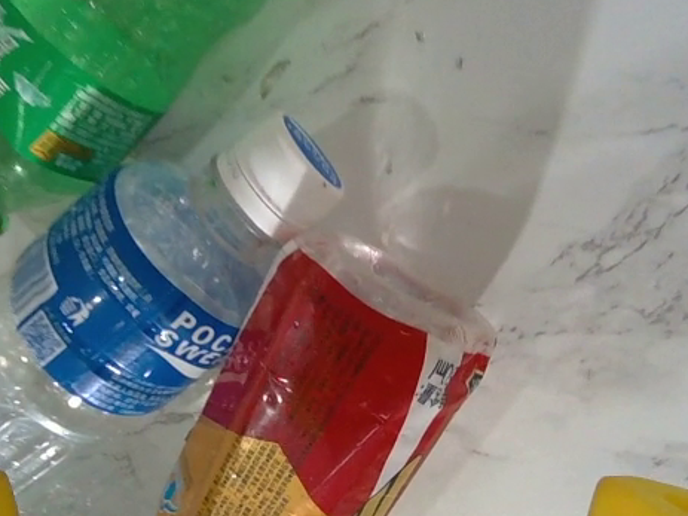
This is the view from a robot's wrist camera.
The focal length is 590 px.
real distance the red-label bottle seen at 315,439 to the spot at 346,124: 10.2 centimeters.
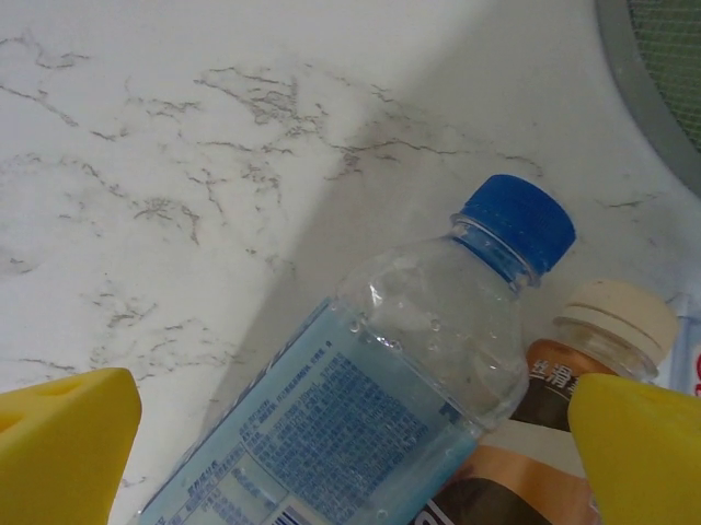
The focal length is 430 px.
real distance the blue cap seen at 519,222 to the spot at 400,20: 9.2 centimeters.
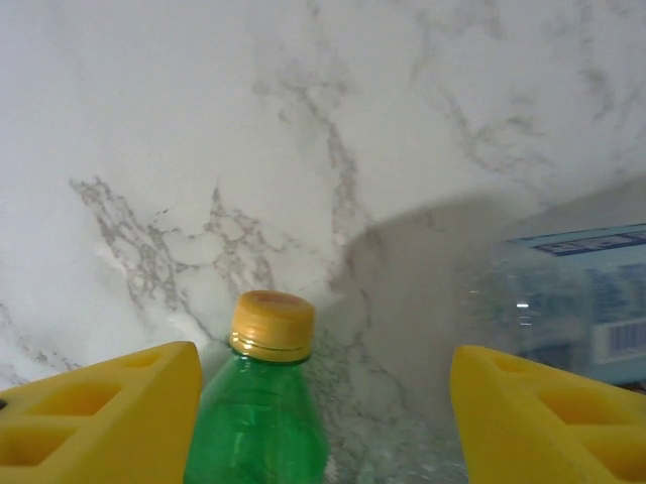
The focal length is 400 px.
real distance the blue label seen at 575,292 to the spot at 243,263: 13.0 centimeters.
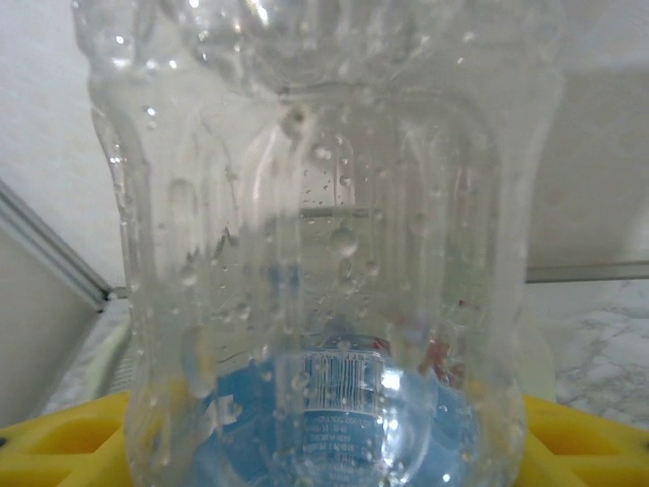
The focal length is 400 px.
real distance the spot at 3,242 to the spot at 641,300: 96.0 centimeters.
